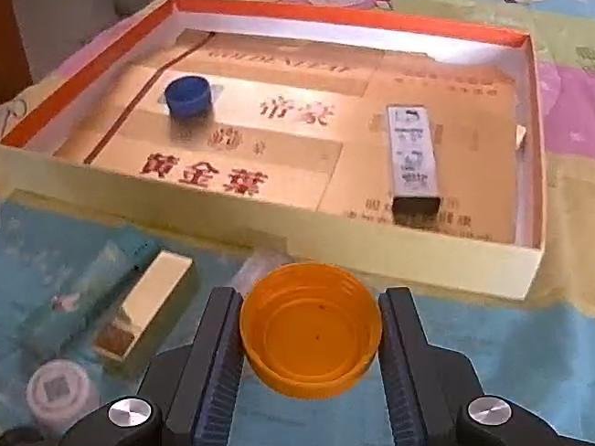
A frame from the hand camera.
Is a finger opening of 36 millimetres wide enough for the gold bar-shaped box @ column 144, row 298? (Y/N)
Y

If the camera stays put, does the gold bar-shaped box @ column 144, row 298 need to go right or left to end up horizontally centred?
right

